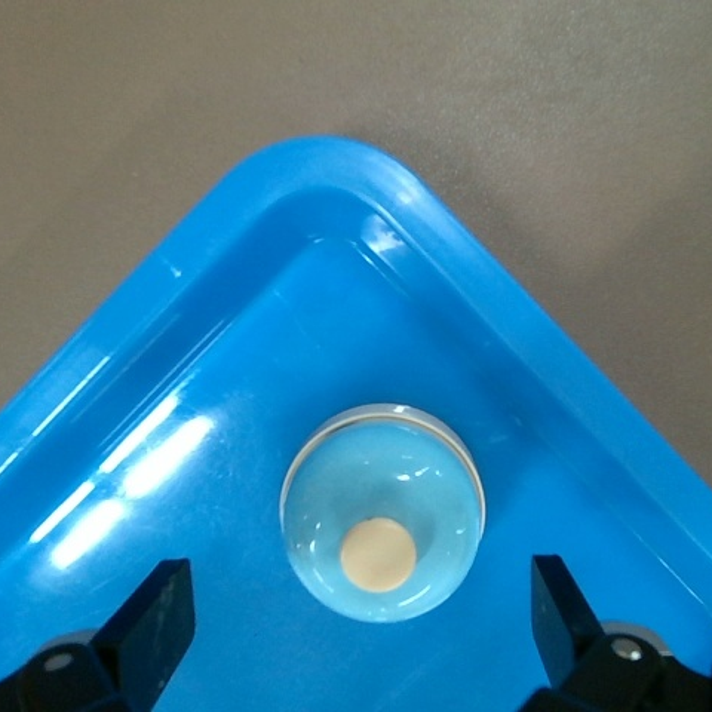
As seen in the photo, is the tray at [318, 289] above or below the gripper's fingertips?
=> above
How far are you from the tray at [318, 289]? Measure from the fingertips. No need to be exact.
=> 8 cm
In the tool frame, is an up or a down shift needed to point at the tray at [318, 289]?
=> up
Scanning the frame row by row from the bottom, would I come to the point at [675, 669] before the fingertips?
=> yes
